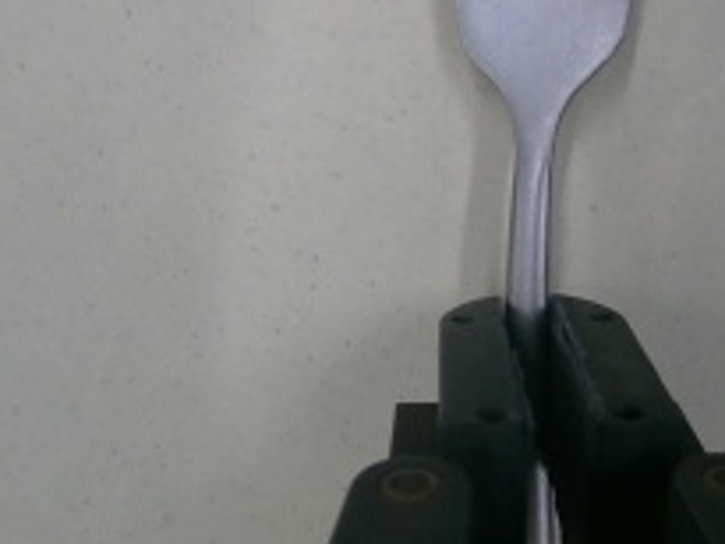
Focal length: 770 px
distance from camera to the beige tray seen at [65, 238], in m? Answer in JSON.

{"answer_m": 0.119}

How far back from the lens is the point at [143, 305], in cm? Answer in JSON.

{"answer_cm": 11.9}

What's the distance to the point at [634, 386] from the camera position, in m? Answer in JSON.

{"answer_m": 0.073}

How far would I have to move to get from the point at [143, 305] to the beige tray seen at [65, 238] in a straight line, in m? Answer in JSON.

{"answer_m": 0.015}

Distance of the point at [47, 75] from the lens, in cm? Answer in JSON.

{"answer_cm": 11.7}

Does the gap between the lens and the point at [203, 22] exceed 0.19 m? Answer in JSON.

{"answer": false}

